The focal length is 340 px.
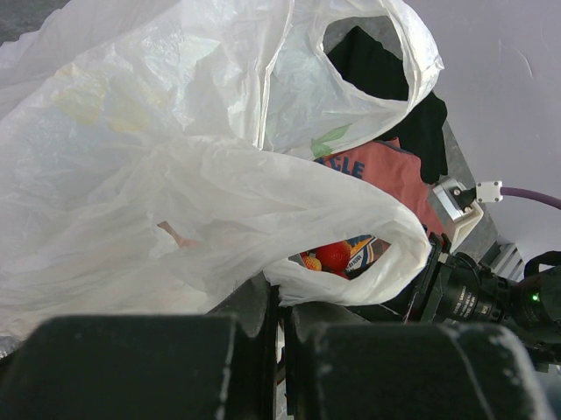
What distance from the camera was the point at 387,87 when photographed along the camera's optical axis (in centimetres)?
62.2

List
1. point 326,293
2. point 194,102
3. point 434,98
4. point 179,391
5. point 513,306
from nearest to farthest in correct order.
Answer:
point 179,391
point 326,293
point 194,102
point 513,306
point 434,98

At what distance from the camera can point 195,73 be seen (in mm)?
157

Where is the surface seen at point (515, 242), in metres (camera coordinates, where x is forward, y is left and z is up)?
(0.813, -0.551, -0.075)

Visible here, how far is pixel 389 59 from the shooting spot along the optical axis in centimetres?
64.5

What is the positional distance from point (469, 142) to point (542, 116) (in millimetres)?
143

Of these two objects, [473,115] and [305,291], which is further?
[473,115]

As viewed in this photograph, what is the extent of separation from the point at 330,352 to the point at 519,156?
0.863 meters

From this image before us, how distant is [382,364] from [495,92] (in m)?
0.850

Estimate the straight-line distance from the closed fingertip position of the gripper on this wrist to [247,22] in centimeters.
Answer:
11.5

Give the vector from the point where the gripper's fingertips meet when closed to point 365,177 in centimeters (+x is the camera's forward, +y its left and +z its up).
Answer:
(37.6, -12.3, 7.1)

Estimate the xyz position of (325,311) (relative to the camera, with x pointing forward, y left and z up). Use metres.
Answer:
(0.082, -0.010, -0.024)

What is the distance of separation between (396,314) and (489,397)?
0.325 m

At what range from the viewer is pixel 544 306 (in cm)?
26.2

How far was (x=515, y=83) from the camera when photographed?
68.5cm

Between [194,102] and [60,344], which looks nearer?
[60,344]

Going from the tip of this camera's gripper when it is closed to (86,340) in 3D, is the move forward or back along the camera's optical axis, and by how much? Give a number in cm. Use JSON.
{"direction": "back", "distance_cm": 11.7}

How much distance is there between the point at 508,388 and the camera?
3.0 centimetres

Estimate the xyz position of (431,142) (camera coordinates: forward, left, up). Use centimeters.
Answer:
(67.2, -28.7, 13.6)

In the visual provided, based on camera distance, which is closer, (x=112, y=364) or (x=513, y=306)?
(x=112, y=364)

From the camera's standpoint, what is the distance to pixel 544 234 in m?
0.762

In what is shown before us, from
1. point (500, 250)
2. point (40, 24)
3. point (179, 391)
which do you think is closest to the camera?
point (179, 391)

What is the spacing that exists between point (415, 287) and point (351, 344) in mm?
313

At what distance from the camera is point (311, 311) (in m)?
0.082

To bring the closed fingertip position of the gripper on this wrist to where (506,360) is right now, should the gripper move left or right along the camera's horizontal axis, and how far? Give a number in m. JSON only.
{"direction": "right", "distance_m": 0.022}

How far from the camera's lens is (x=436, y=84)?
78.9 centimetres

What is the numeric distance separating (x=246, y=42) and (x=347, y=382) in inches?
6.67
